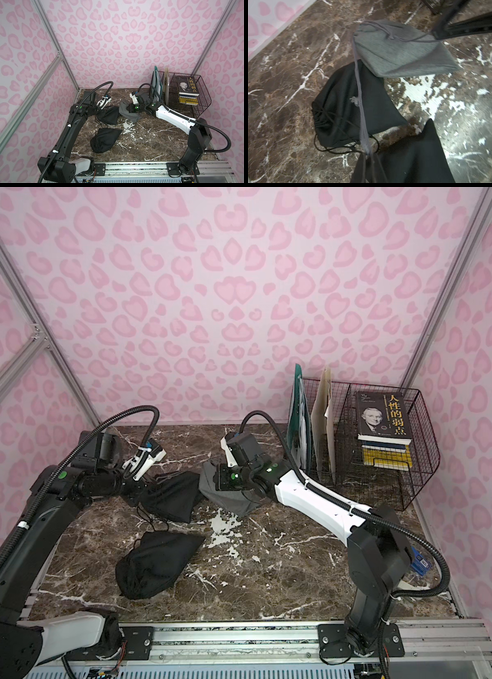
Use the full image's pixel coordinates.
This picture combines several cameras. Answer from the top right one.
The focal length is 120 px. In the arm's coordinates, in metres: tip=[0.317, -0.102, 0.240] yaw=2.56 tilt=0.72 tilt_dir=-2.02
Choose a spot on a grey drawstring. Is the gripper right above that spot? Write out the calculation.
Grey drawstring: pixel (357, 85)
Where the gripper would land: (378, 134)
Offset right in the image ~ -0.041 m
Offset up in the image ~ 0.097 m
Image right, in the arm's axes = (cos(yaw), sin(yaw)) = (cos(2.56), sin(2.56)) = (-0.836, 0.549)
Image up, in the arm's axes = (-sin(yaw), cos(yaw)) = (-0.549, -0.836)
Move = offset right * image right + offset up * image up = -0.041 * (-0.836, 0.549) + 0.097 * (-0.549, -0.836) = (-0.019, -0.104) m
Target = tip + move = (0.317, -0.102) + (-0.019, -0.104) = (0.298, -0.206) m
Distance to move = sqrt((-0.019)**2 + (-0.104)**2) = 0.106 m
Lined up (within 0.02 m)? 0.106 >= 0.02, so no
